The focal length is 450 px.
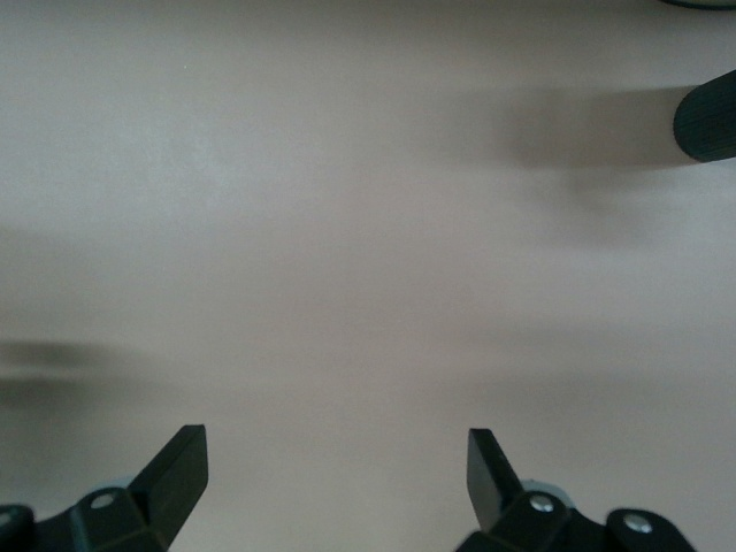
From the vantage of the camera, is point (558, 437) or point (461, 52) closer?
point (461, 52)

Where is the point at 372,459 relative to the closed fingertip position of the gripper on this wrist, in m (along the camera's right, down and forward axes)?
(0.012, 0.191, 0.448)

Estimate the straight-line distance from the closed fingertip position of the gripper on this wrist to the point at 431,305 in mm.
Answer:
433

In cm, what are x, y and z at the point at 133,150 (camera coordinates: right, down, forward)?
(-30.4, -16.4, 56.7)

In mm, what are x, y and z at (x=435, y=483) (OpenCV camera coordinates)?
(89, 286, 615)

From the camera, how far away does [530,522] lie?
9.9cm

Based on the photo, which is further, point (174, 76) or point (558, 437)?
point (558, 437)

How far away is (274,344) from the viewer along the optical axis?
59.5 centimetres

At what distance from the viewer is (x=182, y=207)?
57.5 cm

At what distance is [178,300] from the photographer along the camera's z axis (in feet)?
1.93

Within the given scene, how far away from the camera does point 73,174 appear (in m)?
0.57

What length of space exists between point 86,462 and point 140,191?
0.39 metres

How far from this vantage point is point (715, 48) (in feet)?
1.79

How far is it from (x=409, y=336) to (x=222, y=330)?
0.25m

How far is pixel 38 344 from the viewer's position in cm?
59.8

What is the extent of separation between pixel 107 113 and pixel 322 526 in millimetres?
624

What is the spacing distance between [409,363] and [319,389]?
0.417ft

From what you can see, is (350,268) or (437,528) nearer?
(350,268)

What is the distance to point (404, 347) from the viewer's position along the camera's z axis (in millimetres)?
593

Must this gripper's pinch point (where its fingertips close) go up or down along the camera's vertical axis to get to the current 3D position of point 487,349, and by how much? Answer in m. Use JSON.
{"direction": "down", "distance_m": 0.035}

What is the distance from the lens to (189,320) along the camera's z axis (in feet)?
1.94

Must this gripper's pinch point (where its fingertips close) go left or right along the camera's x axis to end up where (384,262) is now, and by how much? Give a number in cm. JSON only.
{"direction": "right", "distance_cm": 2.9}

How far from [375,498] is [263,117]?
0.53m

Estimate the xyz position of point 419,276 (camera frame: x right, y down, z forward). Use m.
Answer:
(0.063, -0.002, 0.582)

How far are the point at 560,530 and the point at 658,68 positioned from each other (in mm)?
635
